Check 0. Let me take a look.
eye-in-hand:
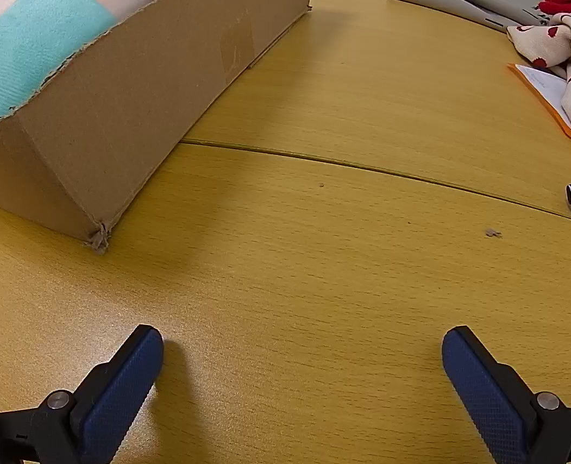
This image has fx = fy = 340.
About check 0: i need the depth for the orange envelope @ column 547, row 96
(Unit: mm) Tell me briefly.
The orange envelope @ column 547, row 96 sits about 203 mm away.
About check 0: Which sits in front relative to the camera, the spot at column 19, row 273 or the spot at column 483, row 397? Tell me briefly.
Closer: the spot at column 483, row 397
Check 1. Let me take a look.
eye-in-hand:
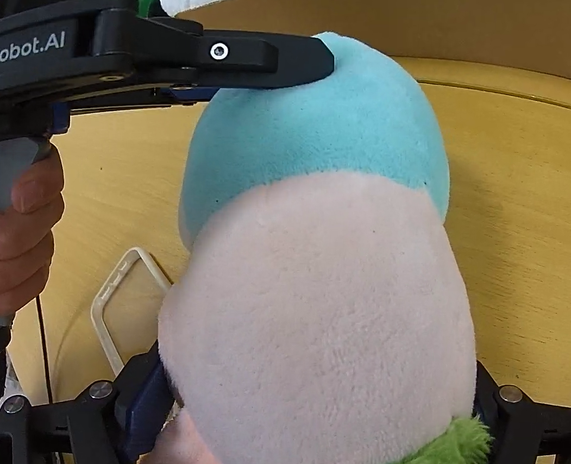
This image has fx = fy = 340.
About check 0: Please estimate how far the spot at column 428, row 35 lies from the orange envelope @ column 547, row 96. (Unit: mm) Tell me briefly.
About 136 mm apart.
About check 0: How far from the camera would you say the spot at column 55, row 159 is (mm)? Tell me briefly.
It's roughly 94 mm from the lens.
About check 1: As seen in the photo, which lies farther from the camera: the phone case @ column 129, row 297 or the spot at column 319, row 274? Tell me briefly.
I'd go with the phone case @ column 129, row 297.
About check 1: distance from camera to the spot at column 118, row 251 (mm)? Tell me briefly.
About 283 mm from the camera.
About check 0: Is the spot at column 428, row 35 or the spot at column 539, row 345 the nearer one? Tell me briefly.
The spot at column 539, row 345 is the nearer one.
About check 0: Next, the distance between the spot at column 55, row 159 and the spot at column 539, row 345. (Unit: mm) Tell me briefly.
About 194 mm, straight-line.
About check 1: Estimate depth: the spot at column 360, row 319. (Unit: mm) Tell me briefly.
70 mm or so.
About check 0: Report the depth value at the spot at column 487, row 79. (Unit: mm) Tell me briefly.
223 mm from the camera.
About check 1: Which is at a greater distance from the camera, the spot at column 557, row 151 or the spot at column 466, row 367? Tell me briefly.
The spot at column 557, row 151 is farther.
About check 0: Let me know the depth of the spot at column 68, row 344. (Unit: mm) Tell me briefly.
Around 110 mm.
